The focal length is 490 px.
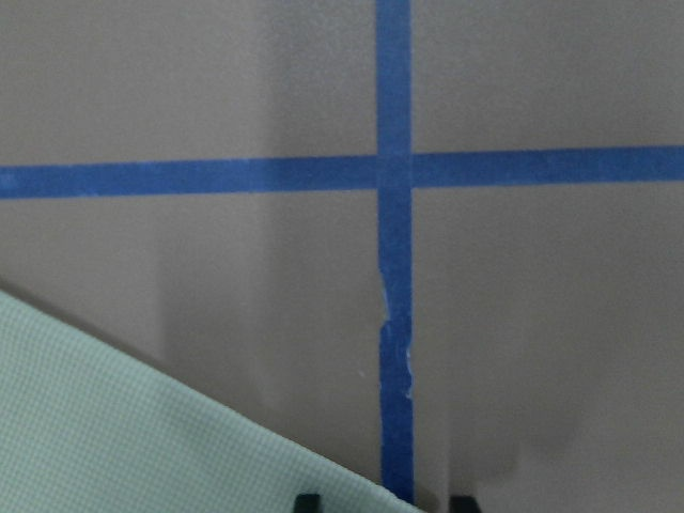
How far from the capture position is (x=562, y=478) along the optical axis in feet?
0.500

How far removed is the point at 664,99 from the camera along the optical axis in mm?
141

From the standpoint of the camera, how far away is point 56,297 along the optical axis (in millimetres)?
157

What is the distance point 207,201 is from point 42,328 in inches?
2.55

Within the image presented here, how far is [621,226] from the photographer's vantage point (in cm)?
14.5

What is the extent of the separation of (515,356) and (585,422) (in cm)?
3.0

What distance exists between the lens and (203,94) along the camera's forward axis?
0.148m

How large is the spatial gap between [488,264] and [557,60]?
6.2cm

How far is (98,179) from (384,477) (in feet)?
0.419

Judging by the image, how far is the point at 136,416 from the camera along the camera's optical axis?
0.498 feet

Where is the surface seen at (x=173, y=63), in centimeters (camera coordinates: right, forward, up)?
(-5.1, 14.8, 5.7)

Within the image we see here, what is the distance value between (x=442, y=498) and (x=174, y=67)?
156 millimetres

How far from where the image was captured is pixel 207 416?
151 mm

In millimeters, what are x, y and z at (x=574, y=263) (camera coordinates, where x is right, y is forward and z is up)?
(69, 147, -3)

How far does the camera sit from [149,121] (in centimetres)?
15.0

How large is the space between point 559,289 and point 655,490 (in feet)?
0.229

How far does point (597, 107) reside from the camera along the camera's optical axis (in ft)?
0.467

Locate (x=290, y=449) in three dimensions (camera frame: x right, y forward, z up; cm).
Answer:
(-1.6, 14.8, -5.8)
